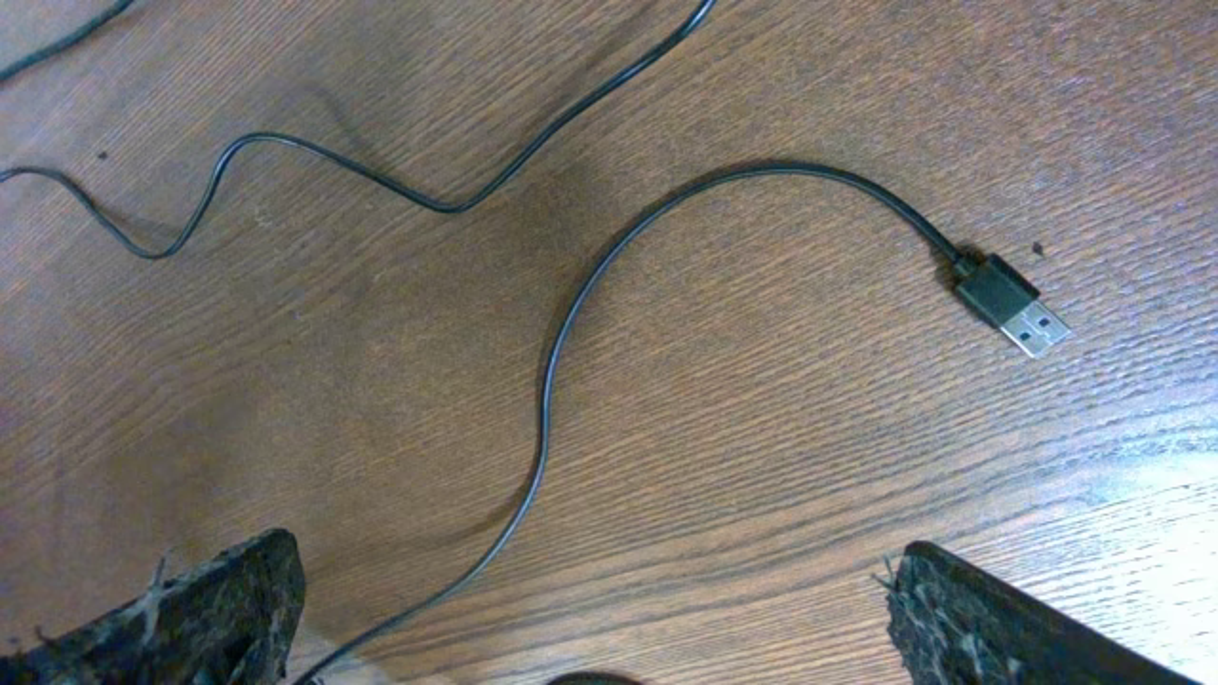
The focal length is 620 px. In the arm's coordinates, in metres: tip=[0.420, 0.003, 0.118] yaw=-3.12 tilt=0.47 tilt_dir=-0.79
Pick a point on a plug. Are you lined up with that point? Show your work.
Plug: pixel (996, 292)
Going straight down, the gripper lands at: (723, 412)
Error right in the image ≈ 0.077 m
Error up in the image ≈ 0.041 m
Image right, in the arm's axes = (cos(yaw), sin(yaw)) = (cos(-3.12), sin(-3.12)) = (-1.000, -0.022)
Image up, in the arm's axes = (-sin(yaw), cos(yaw)) = (0.022, -1.000)
Move = error right × image right + error up × image up = 0.077 × (-1.000, -0.022) + 0.041 × (0.022, -1.000) = (-0.076, -0.043) m
New position = tip + move = (0.420, 0.003) + (-0.076, -0.043) = (0.344, -0.040) m
Distance to move = √((-0.076)² + (-0.043)²) = 0.087 m
Lined up (within 0.02 m)? 0.087 ≥ 0.02, so no
